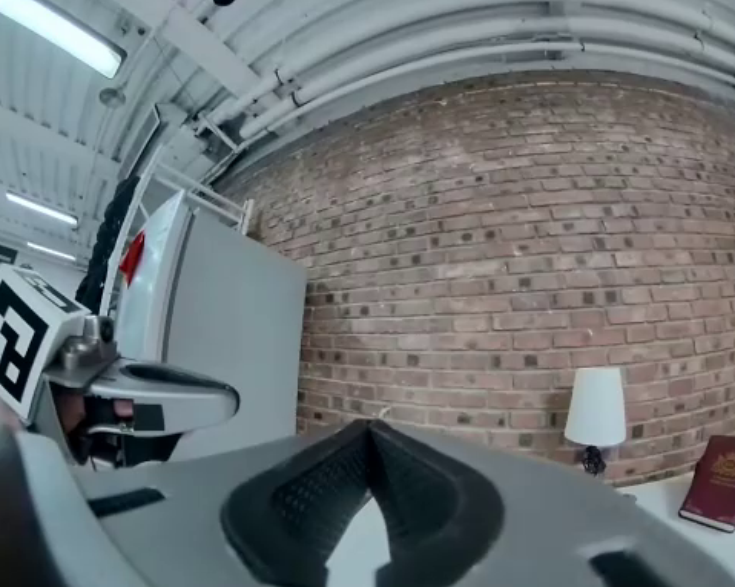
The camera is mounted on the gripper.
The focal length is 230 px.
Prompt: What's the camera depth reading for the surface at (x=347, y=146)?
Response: 116.5 cm

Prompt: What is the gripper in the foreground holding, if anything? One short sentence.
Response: It doesn't appear to be holding anything.

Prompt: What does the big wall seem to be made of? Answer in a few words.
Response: Bricks

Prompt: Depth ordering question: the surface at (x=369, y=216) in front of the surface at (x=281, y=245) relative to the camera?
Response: yes

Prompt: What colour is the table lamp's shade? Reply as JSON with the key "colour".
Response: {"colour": "white"}

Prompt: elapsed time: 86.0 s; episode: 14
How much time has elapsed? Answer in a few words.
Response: 86.0 s

